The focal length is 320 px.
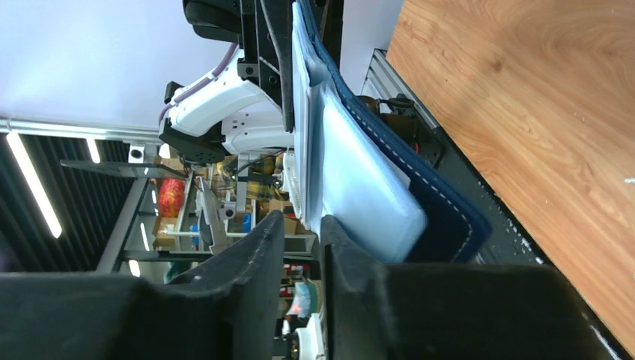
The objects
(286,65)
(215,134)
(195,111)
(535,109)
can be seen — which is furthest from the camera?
(215,134)

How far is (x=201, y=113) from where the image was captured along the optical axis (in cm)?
45.2

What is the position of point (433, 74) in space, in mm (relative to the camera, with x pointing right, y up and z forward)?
(199, 173, 534)

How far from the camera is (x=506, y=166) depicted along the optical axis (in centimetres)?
37.3

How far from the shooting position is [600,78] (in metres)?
0.280

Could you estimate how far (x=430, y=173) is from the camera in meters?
0.111

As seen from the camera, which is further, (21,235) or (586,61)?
(21,235)

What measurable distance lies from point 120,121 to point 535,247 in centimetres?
91.1

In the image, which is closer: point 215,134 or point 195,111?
point 195,111

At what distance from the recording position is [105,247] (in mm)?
4224

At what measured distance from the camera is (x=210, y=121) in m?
0.470

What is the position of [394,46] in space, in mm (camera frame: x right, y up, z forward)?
(171, 281, 686)

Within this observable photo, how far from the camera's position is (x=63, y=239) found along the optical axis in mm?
3494

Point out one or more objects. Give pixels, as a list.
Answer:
- blue cover (449, 217)

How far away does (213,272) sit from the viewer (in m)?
0.081

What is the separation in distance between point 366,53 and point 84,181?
13.680 ft

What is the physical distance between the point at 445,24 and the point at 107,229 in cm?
488.7

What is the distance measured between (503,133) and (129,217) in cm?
484.8
